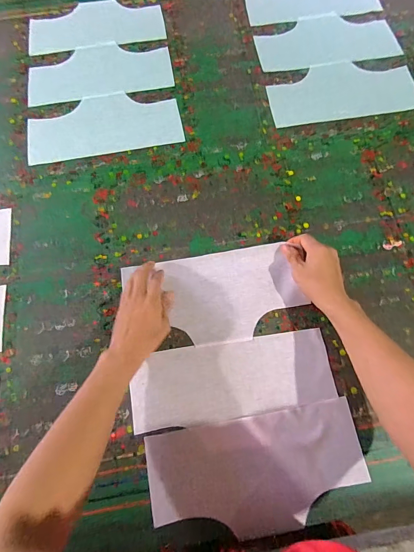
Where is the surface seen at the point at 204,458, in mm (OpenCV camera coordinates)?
(-4, 262, 491)

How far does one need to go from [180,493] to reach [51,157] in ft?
2.082

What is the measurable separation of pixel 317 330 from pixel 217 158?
373mm

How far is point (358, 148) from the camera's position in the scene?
0.659 metres

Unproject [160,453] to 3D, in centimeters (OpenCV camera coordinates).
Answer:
(-6.7, 25.5, 48.8)

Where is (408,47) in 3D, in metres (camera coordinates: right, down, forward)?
(0.438, -0.497, 0.741)

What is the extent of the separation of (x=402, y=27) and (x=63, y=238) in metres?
0.859

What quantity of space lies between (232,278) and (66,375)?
30.4 centimetres

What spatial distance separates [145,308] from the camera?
502 mm

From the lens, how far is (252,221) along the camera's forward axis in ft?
2.014

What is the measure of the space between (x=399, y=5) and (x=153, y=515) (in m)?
1.151

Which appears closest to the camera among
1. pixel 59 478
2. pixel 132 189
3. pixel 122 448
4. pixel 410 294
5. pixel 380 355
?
pixel 59 478

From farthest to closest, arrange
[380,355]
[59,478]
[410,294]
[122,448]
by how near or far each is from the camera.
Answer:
[410,294]
[122,448]
[380,355]
[59,478]

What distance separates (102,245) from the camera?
1.981 feet

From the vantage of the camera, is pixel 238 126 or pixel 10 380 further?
pixel 238 126

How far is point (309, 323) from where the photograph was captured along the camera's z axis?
550mm

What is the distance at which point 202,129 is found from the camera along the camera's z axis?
0.688m

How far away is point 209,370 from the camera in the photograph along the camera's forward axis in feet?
1.728

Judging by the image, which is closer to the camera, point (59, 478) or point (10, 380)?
point (59, 478)

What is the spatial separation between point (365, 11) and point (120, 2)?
0.579m

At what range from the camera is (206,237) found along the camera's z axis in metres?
0.607

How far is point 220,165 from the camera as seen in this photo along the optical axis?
65.6 centimetres

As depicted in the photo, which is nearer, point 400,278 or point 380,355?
point 380,355
